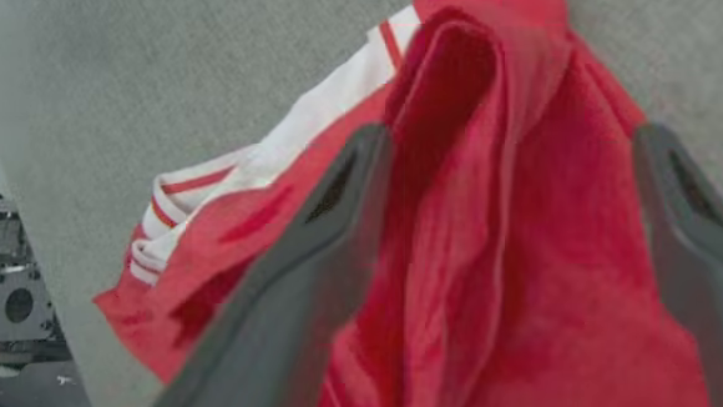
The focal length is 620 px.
Prompt: distance camera the spot at pixel [369, 51]
Response: ~0.196 m

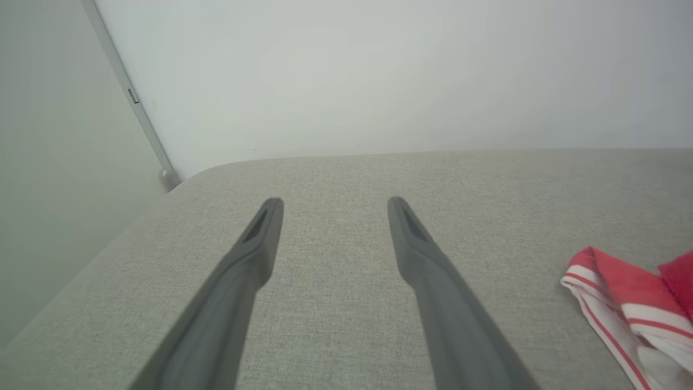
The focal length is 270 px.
Prompt: distance camera the spot at pixel [208, 197]
Response: ~0.386 m

